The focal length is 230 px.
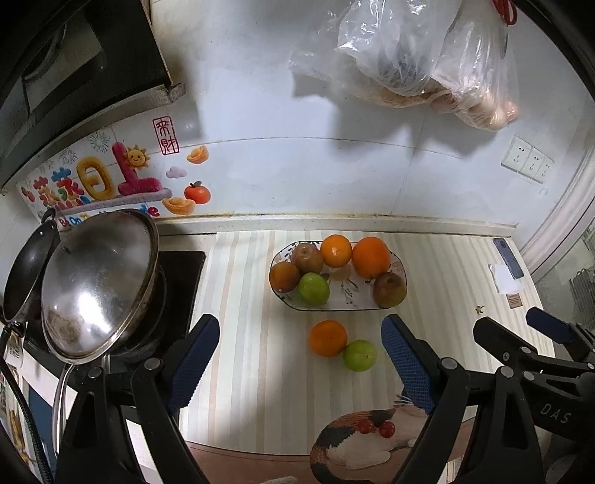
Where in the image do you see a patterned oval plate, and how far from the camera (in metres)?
(356,303), 0.419 metres

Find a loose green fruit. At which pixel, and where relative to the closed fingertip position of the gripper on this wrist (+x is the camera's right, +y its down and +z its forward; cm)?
[359, 355], offset (9.4, 12.5, 19.1)

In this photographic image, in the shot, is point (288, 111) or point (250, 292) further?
point (250, 292)

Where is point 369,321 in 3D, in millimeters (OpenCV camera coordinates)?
(134, 132, 409)

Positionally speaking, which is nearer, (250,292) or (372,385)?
(372,385)

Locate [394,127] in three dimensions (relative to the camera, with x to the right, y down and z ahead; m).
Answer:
(0.169, -0.222, 0.338)

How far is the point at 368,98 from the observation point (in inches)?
10.41

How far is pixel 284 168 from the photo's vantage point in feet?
1.367

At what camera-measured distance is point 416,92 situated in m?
0.212

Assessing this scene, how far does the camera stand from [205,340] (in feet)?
0.316

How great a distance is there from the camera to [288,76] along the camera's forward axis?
0.269m

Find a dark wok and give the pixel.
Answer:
(27, 275)

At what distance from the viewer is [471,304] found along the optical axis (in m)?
0.421

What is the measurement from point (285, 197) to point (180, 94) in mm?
302

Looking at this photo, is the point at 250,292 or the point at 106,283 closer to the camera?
the point at 106,283

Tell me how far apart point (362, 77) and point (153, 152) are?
0.396 m

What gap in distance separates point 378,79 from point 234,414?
0.510 meters

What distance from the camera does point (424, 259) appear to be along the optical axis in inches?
19.57

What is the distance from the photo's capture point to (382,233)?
54.2 cm

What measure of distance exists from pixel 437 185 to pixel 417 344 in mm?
485
